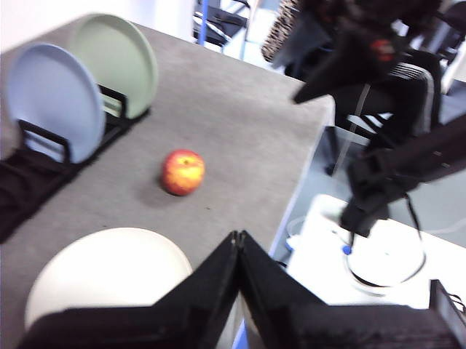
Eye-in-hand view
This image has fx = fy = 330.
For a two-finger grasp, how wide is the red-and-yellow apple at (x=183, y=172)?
roughly 7.2 cm

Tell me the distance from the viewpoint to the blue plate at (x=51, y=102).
roughly 56.7 cm

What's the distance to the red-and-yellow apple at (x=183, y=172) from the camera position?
roughly 54.5 cm

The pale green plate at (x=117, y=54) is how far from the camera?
roughly 65.2 cm

